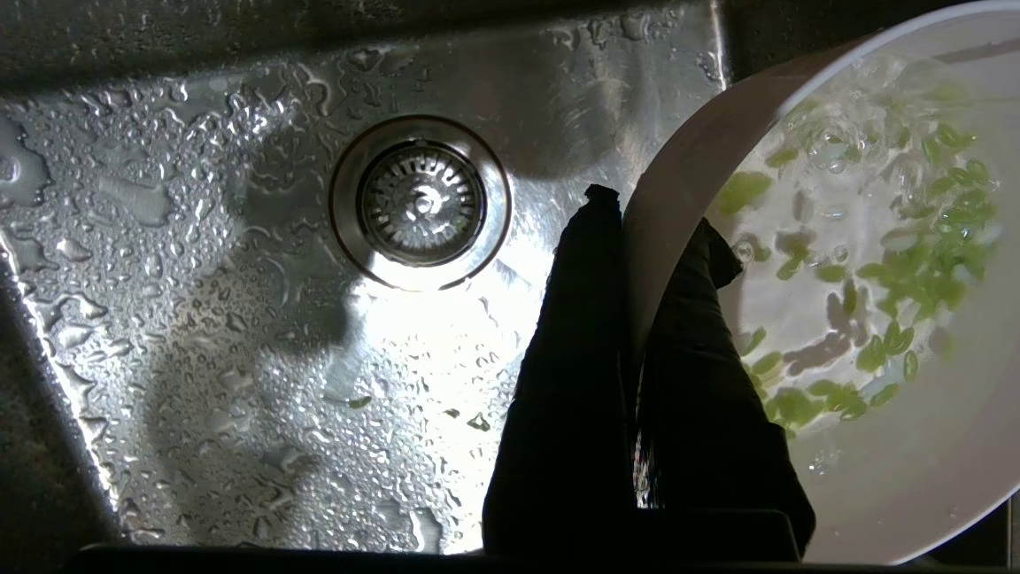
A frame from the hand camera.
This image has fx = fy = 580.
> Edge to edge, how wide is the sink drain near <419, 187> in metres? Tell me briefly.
Somewhere near 0.11 m.
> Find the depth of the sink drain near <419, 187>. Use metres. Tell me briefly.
Maybe 0.38 m.
